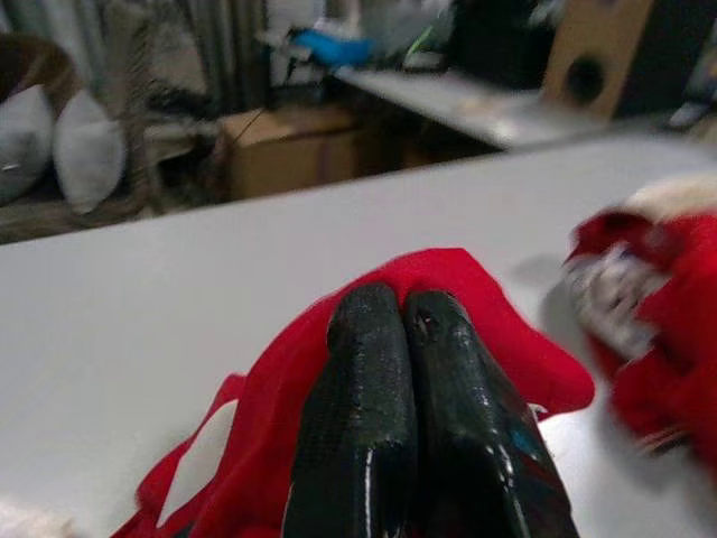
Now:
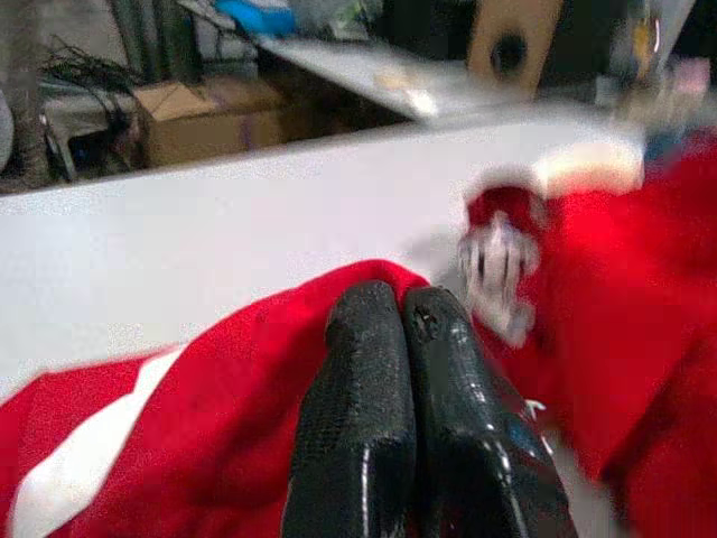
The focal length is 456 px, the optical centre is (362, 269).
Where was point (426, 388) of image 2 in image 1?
on the gripper
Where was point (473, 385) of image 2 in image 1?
on the gripper
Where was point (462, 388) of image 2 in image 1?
on the gripper
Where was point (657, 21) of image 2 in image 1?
out of view
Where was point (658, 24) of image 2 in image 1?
out of view
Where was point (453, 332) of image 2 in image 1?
on the gripper
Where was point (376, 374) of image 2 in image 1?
on the gripper
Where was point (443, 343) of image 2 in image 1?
on the gripper
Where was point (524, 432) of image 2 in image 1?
on the gripper
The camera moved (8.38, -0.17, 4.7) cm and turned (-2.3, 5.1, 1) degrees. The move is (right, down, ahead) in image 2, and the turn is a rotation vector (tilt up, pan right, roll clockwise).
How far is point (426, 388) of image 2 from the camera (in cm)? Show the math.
Same point in image 1: it moves with the camera, so can't triangulate
Estimated depth ≈ 6.4 cm
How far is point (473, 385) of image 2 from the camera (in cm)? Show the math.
Same point in image 1: it moves with the camera, so can't triangulate
Estimated depth ≈ 6.1 cm
